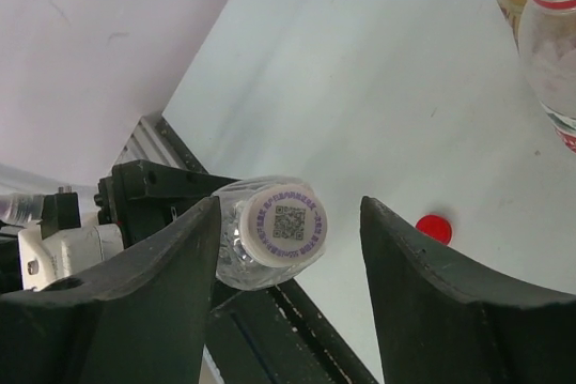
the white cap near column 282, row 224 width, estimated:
31 millimetres
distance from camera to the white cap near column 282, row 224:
149 millimetres
